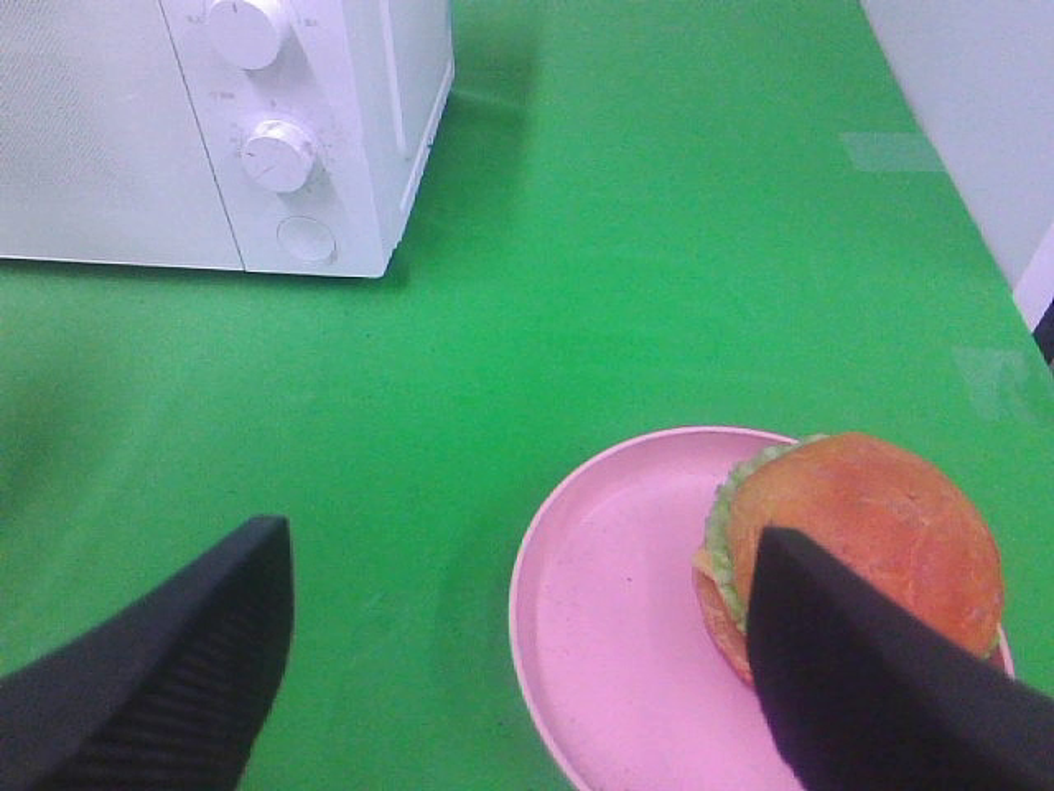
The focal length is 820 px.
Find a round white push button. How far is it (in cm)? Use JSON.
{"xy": [305, 238], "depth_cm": 50.7}
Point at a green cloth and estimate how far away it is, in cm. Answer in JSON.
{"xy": [649, 246], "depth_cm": 55.6}
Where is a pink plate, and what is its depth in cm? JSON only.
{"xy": [638, 707], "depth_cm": 34.0}
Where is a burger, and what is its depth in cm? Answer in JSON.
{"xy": [858, 493], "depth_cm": 28.6}
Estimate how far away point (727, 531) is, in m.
0.326
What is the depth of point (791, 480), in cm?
30.3
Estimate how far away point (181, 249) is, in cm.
51.9
